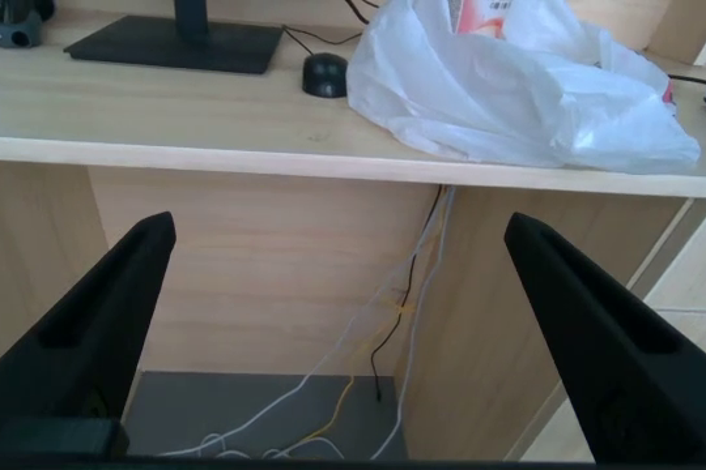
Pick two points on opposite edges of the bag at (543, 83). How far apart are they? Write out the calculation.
Real size ≈ 31.0 cm
Opposite edges: (348, 70), (671, 92)
Size in pixels = √((671 - 348)² + (92 - 70)²) = 324 px
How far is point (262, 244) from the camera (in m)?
0.945
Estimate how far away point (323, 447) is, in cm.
108.4
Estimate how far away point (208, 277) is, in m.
0.996
